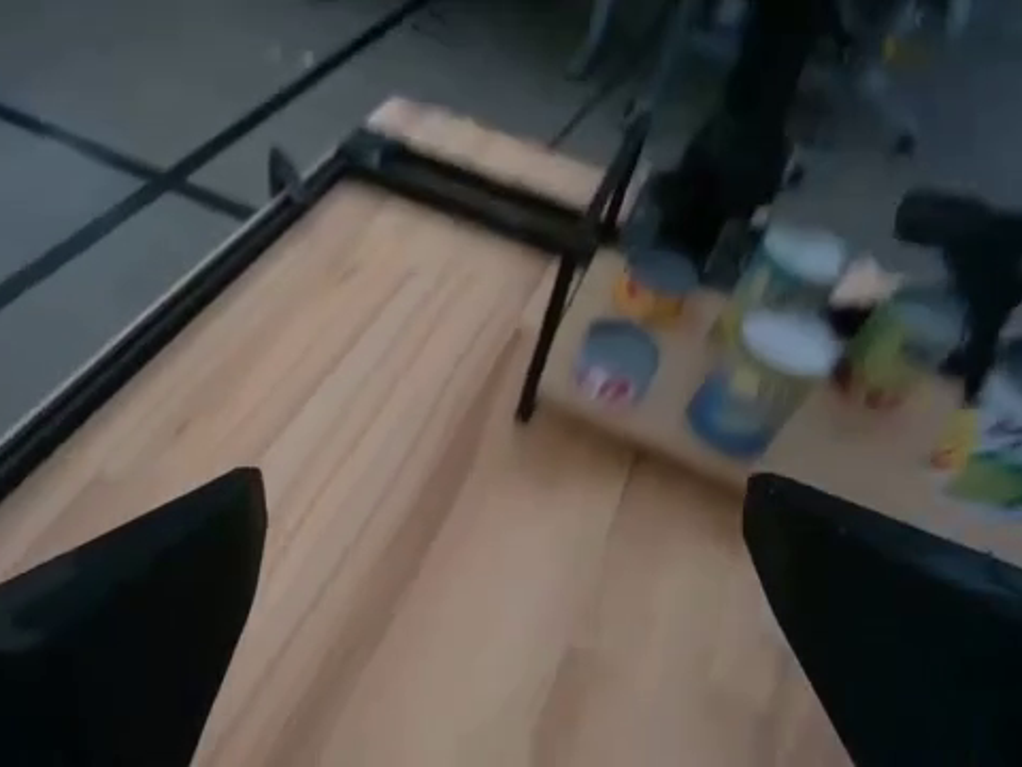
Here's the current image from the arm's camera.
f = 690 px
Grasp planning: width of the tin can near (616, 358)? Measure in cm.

5.7

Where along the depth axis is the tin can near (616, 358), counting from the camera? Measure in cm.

52.4

